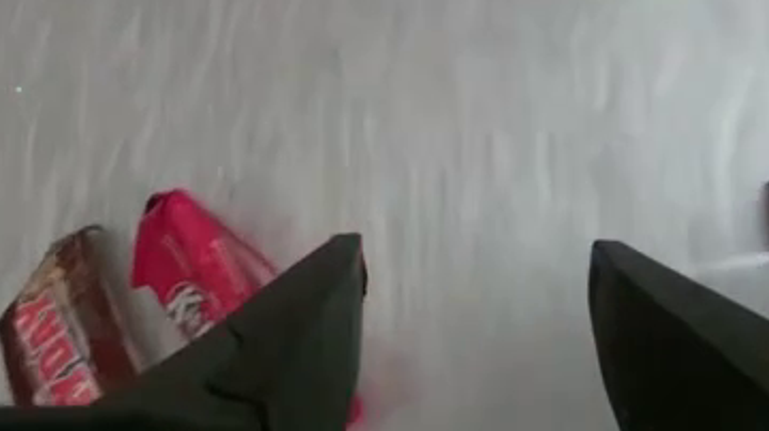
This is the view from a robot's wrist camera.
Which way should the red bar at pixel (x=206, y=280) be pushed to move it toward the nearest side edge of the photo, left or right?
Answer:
left
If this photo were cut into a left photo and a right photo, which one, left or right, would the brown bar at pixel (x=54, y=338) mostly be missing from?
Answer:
right
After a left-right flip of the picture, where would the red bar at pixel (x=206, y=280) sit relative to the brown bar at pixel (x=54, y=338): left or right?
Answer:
left
